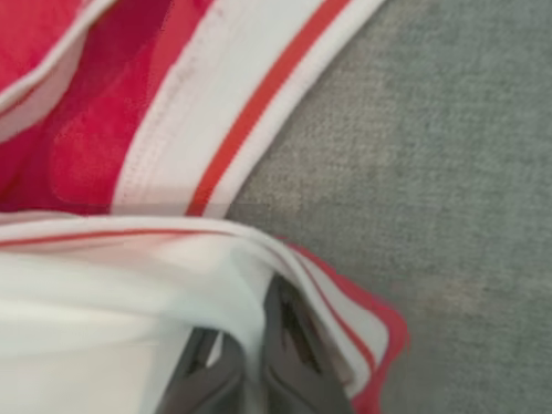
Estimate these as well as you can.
(1) At what distance from the camera does the surface at (236, 163) appear?
A: 6cm
B: 11cm
C: 19cm
Solution: B
(2) Give the 3D distance separating the surface at (142, 206) and the surface at (245, 78).
A: 15cm
B: 3cm
C: 7cm
Solution: B
(3) i need the depth for the surface at (142, 206)
A: 6cm
B: 11cm
C: 8cm
D: 4cm
Solution: B
(4) Could you estimate how far the surface at (483, 327) is from the camera?
A: 17cm
B: 7cm
C: 11cm
Solution: C
(5) How much is the distance from the surface at (236, 163) to the surface at (419, 99)?
A: 4cm
B: 5cm
C: 2cm
Solution: A
(6) What is the direct line distance between the surface at (544, 44) and the surface at (114, 60)?
A: 4cm
B: 16cm
C: 2cm
D: 8cm
Solution: D
